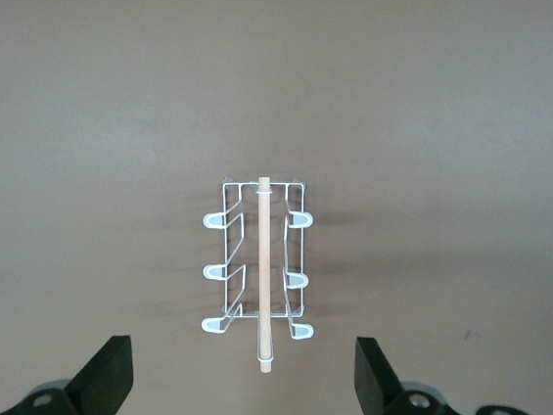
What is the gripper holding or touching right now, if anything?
The gripper isn't holding anything; its fingers are open and empty.
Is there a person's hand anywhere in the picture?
No, there is no hand in view.
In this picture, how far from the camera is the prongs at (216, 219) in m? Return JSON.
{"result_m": 0.478}
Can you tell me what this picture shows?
A white wire rack with looped hooks on both sides and a pale wooden rod along its middle sits on a plain greyish-brown surface, with two dark gripper fingers at the bottom edge.
